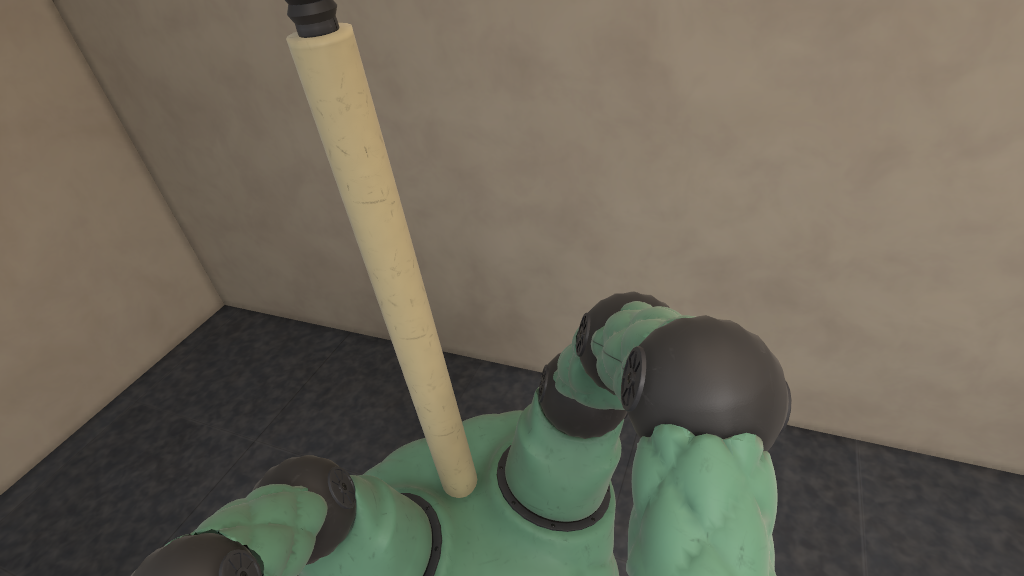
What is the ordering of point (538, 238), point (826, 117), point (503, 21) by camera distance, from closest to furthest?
point (826, 117) → point (503, 21) → point (538, 238)

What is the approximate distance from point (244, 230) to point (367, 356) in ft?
2.56

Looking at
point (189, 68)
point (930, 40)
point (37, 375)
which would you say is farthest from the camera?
point (37, 375)

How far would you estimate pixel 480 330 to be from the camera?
90.71 inches

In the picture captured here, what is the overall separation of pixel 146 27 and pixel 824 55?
215.3cm

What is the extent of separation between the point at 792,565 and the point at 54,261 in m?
2.81

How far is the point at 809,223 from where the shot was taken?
1508mm

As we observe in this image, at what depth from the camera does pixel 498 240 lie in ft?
6.46

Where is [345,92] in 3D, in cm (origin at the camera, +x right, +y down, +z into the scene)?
(-13.4, -15.7, 45.5)

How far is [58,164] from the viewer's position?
85.91 inches

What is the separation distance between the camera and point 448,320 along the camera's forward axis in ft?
7.69

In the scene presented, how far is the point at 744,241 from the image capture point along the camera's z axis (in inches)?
63.47

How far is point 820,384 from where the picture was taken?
1816 millimetres

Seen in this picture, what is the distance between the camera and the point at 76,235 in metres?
2.28

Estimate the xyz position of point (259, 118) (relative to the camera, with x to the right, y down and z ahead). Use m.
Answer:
(-0.917, -0.616, 2.051)

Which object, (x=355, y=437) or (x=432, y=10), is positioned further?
(x=355, y=437)

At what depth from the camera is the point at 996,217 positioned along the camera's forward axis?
1327 mm

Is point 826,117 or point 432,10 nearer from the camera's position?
point 826,117

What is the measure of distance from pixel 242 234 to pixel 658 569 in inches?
102.63

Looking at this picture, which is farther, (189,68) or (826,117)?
(189,68)

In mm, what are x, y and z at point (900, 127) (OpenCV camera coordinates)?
(887, -367, 1290)

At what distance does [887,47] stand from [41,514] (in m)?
2.99

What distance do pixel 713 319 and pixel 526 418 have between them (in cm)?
44.6
